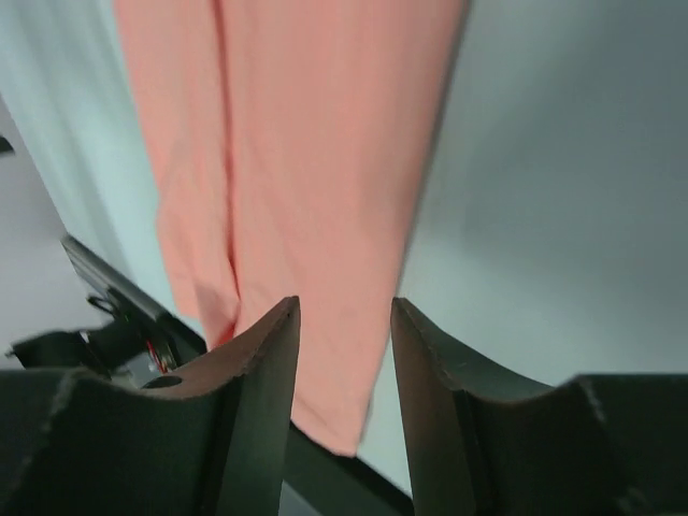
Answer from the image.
**camera to the spot at <400, 116> longer than camera to the spot at <12, 269>?**
No.

**Find the distance between the spot at <120, 215> and the spot at <12, 269>. Report lengths in centimeters.**
40.6

**Is the spot at <120, 215> in front of the spot at <335, 25>, as seen from the camera?**
No.

**10 cm — is the spot at <592, 295> closer than that to the camera?**
No.

